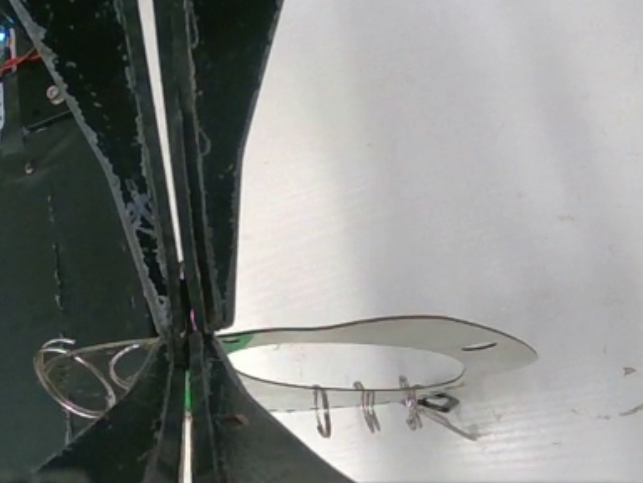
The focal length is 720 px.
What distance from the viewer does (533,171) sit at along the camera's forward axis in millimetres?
394

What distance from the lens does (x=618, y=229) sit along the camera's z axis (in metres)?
0.376

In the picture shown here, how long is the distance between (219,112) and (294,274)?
0.307 metres

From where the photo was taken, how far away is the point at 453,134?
16.21 inches

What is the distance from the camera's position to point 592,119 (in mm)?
394

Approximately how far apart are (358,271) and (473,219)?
0.065 m

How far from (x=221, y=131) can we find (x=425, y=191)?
30.5cm

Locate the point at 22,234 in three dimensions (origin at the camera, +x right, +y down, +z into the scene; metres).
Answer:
(-0.206, -0.005, 0.471)

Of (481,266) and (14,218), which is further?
(14,218)

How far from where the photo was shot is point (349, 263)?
406mm

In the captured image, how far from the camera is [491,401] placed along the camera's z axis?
36.7 centimetres

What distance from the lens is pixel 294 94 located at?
0.446 meters

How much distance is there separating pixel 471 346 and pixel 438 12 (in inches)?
7.62

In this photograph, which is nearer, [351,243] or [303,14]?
[351,243]

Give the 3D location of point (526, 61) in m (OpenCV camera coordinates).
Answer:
(0.107, -0.096, 0.412)

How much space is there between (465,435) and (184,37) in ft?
1.005

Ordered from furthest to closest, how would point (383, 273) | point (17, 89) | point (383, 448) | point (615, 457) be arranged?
1. point (17, 89)
2. point (383, 273)
3. point (383, 448)
4. point (615, 457)

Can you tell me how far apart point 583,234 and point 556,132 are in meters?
0.056

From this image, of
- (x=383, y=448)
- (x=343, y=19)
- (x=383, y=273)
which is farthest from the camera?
(x=343, y=19)

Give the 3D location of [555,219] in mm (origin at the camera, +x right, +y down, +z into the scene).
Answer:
(114, -10, 384)

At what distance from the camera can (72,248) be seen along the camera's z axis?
0.457m

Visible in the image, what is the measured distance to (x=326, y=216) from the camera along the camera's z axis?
418mm
